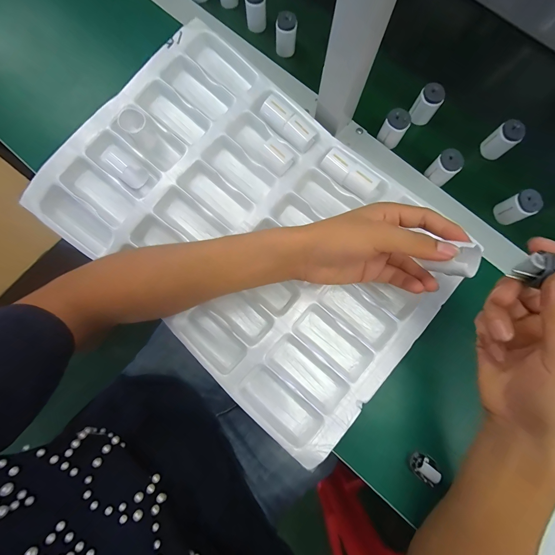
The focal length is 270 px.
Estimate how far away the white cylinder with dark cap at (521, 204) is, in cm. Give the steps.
Edges: (494, 218), (541, 196)
True size ≈ 6.4 cm
Apparent size = √((541 - 494)² + (218 - 196)²) = 52 px
Distance = focal length · true size / apparent size = 270 · 6.4 / 52 = 33.2 cm
